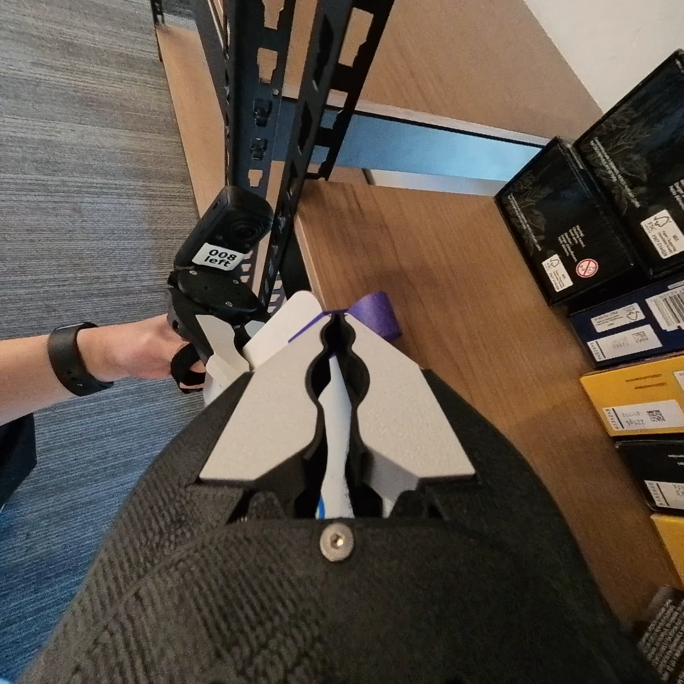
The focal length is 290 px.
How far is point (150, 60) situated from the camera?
1.038m

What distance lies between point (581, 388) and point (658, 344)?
52 mm

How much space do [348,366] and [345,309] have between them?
6.1cm

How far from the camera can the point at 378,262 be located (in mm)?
184

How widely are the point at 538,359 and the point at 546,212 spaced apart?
118 mm

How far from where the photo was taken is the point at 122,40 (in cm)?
102.8

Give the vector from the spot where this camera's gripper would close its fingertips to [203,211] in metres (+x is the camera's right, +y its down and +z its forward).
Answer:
(-0.385, -0.353, 0.649)

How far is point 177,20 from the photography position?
1.130 metres

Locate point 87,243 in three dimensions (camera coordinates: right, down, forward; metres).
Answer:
(-0.668, -0.259, 0.753)

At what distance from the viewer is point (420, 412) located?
0.081m

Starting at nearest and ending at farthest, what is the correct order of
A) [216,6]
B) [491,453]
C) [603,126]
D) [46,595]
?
[491,453], [603,126], [216,6], [46,595]

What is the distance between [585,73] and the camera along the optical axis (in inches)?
19.37

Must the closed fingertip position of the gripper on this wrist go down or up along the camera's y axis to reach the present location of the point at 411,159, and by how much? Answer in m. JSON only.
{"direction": "up", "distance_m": 0.187}

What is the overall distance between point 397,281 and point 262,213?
126mm

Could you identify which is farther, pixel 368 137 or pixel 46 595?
pixel 46 595

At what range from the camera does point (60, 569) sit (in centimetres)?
53.9

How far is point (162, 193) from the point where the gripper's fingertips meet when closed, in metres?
1.008

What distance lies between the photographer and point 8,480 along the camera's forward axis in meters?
0.322

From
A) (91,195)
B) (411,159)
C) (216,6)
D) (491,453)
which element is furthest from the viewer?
(91,195)

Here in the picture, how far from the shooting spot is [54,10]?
96.9 centimetres

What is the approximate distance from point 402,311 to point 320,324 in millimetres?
72

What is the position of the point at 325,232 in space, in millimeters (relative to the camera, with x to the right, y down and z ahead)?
(-10, -67, 176)

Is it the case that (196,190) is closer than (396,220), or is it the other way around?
(396,220)

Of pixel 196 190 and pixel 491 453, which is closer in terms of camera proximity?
pixel 491 453

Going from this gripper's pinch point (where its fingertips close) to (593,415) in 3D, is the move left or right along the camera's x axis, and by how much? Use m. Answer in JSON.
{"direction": "right", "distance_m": 0.183}

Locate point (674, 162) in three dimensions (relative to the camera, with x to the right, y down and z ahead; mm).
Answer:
(195, -105, 168)

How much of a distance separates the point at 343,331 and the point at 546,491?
0.275 feet
